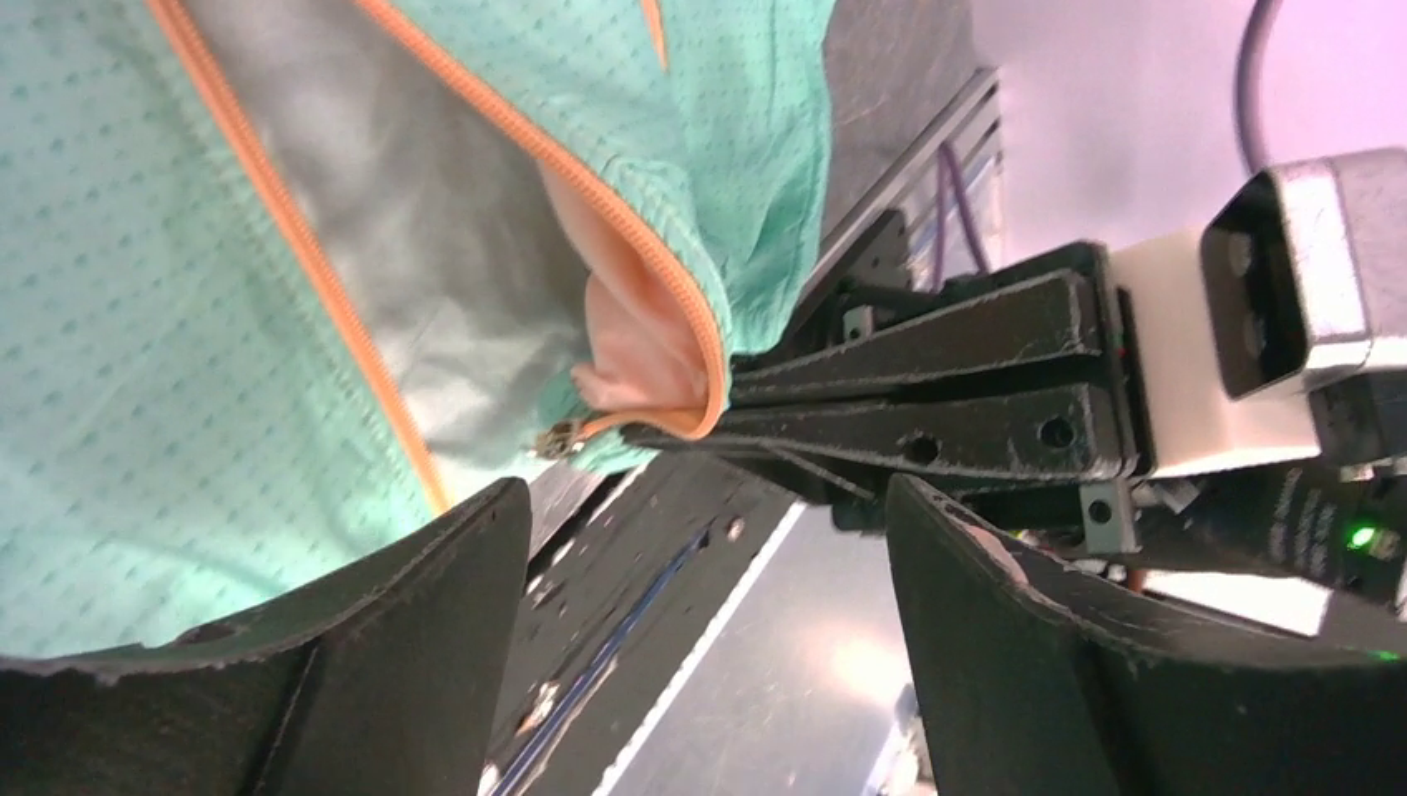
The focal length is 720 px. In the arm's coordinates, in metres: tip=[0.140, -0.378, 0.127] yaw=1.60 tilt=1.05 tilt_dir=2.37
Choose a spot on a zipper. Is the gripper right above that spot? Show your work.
Zipper: pixel (407, 430)
Where the gripper would land: (412, 408)
Error right in the picture ≈ -0.004 m
Error up in the picture ≈ -0.005 m
Picture right, in the arm's axes = (cos(yaw), sin(yaw)) = (cos(1.60), sin(1.60)) = (-0.029, 1.000)
Picture up, in the arm's axes = (-sin(yaw), cos(yaw)) = (-1.000, -0.029)
Move = error right × picture right + error up × picture up = -0.004 × (-0.029, 1.000) + (-0.005) × (-1.000, -0.029) = (0.005, -0.004) m
Target = tip + move = (0.140, -0.378) + (0.005, -0.004) = (0.145, -0.382) m
Length of the move = √(0.005² + (-0.004)²) = 0.006 m
Lined up (within 0.02 m)? 0.006 < 0.02, so yes
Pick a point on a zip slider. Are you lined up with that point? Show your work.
Zip slider: pixel (559, 443)
Where the gripper would land: (412, 408)
Error right in the picture ≈ 0.019 m
Error up in the picture ≈ -0.007 m
Picture right, in the arm's axes = (cos(yaw), sin(yaw)) = (cos(1.60), sin(1.60)) = (-0.029, 1.000)
Picture up, in the arm's axes = (-sin(yaw), cos(yaw)) = (-1.000, -0.029)
Move = error right × picture right + error up × picture up = 0.019 × (-0.029, 1.000) + (-0.007) × (-1.000, -0.029) = (0.006, 0.019) m
Target = tip + move = (0.140, -0.378) + (0.006, 0.019) = (0.146, -0.359) m
Length of the move = √(0.006² + 0.019²) = 0.01992 m
Lined up (within 0.02 m)? 0.01992 < 0.02, so yes
